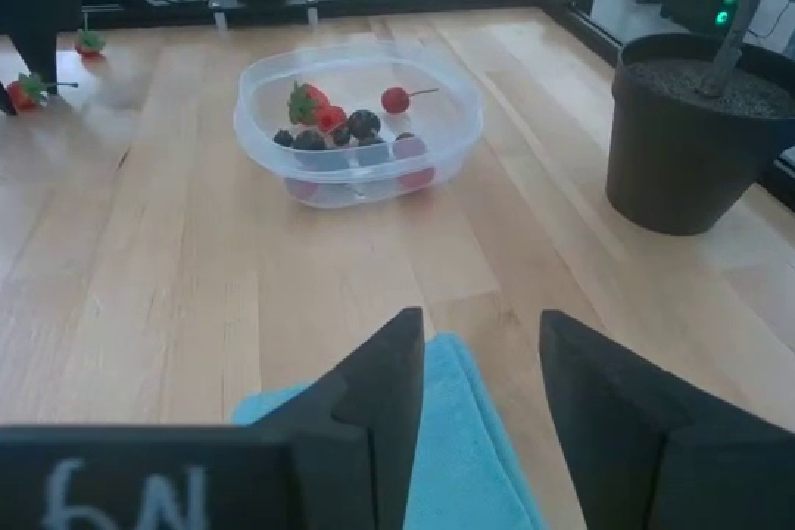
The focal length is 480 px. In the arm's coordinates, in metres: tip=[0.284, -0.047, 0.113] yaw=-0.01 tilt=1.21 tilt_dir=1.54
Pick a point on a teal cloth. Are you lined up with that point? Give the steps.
Teal cloth: pixel (470, 492)
Where the gripper would land if lowered vertically: (458, 519)
Offset right in the picture ≈ 0.005 m
Offset up in the picture ≈ 0.010 m
Picture right, in the arm's axes = (cos(yaw), sin(yaw)) = (cos(-0.01), sin(-0.01)) = (1.000, -0.010)
Picture up, in the arm's axes = (-sin(yaw), cos(yaw)) = (0.010, 1.000)
Move = offset right × picture right + offset up × picture up = 0.005 × (1.000, -0.010) + 0.010 × (0.010, 1.000) = (0.005, 0.010) m
Target = tip + move = (0.284, -0.047) + (0.005, 0.010) = (0.289, -0.037) m
Length of the move = √(0.005² + 0.010²) = 0.011 m
Lined up (within 0.02 m)? 0.011 < 0.02, so yes
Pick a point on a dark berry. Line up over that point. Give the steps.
Dark berry: pixel (362, 122)
Where the gripper would land if lowered vertically: (458, 519)
Offset right in the picture ≈ -0.066 m
Offset up in the picture ≈ 0.283 m
Picture right, in the arm's axes = (cos(yaw), sin(yaw)) = (cos(-0.01), sin(-0.01)) = (1.000, -0.010)
Picture up, in the arm's axes = (-sin(yaw), cos(yaw)) = (0.010, 1.000)
Move = offset right × picture right + offset up × picture up = -0.066 × (1.000, -0.010) + 0.283 × (0.010, 1.000) = (-0.063, 0.284) m
Target = tip + move = (0.284, -0.047) + (-0.063, 0.284) = (0.221, 0.237) m
Length of the move = √((-0.063)² + 0.284²) = 0.291 m
Already lined up (within 0.02 m)? 0.291 ≥ 0.02, so no
